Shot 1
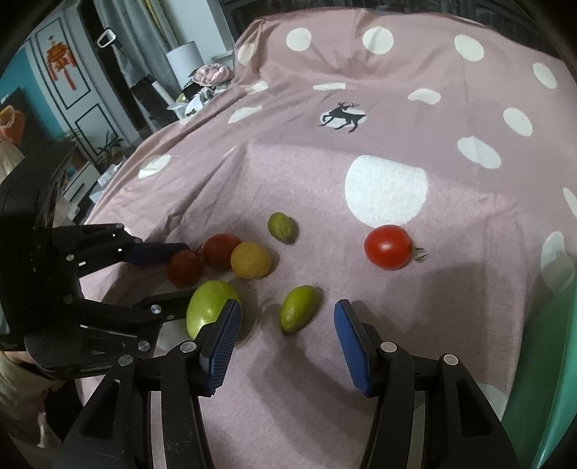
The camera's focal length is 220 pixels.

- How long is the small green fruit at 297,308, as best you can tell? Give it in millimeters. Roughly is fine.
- Maybe 33 mm.
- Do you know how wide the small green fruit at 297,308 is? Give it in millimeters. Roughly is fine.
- Close to 20 mm.
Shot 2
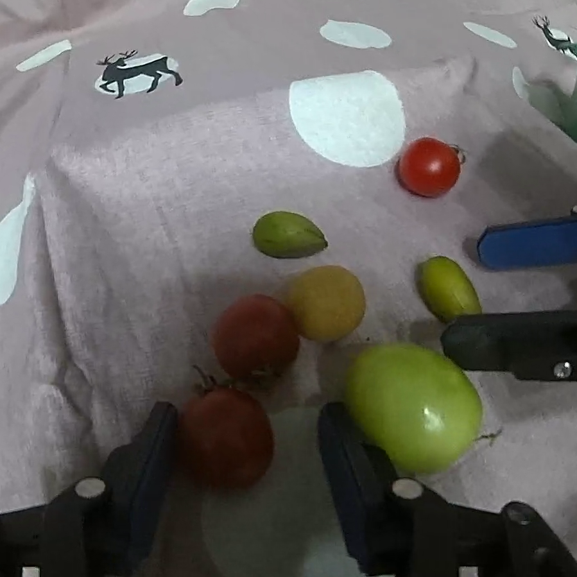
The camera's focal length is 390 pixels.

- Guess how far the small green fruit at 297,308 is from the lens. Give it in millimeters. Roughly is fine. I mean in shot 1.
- 126 mm, roughly.
